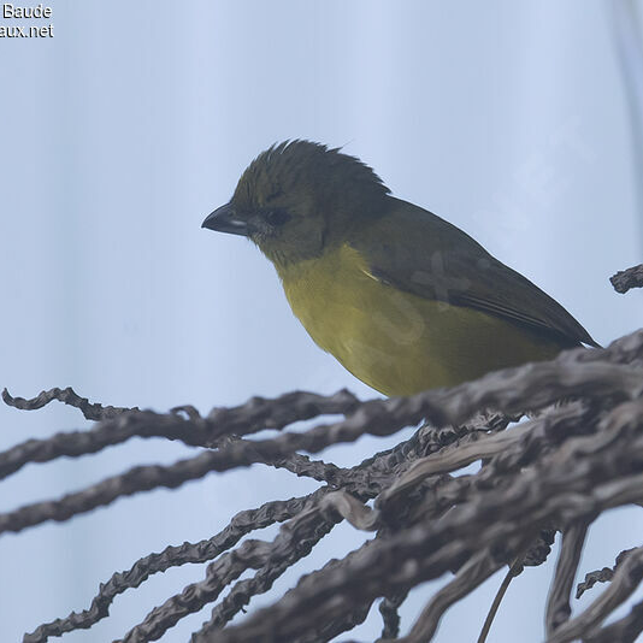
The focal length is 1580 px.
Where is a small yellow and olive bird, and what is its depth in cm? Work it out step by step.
Location: (387, 275)
Endpoints: (239, 184), (596, 347)
Apparent size = √((596 - 239)² + (347 - 184)²) = 392 px
Physical size ≈ 7.4 cm
Distance = focal length × physical size / apparent size = 1580 × 7.4 / 392 = 29.8 cm
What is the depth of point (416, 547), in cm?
14.8
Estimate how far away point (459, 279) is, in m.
0.299
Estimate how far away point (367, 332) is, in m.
0.281
